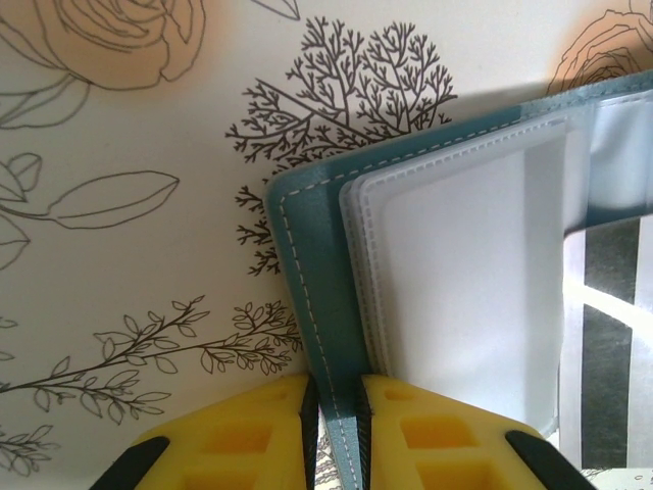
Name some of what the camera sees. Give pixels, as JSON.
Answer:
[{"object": "clear sleeves", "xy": [459, 277]}]

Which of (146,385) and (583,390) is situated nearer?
(146,385)

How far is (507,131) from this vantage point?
3.18 inches

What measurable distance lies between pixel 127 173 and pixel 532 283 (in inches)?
3.56

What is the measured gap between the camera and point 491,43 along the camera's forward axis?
0.080 meters

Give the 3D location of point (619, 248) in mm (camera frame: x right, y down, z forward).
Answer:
(71, 1, 96)

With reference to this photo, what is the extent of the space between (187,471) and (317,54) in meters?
0.069

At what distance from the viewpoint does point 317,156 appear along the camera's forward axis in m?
0.076

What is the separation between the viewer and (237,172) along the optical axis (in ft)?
0.235

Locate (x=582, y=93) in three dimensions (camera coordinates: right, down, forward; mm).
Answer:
(56, -34, 87)

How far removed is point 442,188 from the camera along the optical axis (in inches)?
3.07

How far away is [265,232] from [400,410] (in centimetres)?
4.1

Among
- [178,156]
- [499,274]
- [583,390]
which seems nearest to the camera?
[178,156]

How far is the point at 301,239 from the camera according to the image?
74 millimetres

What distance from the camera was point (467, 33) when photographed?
78mm

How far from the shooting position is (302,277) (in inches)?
3.03

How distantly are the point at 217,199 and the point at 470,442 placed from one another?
5.9cm

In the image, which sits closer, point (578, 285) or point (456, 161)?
point (456, 161)
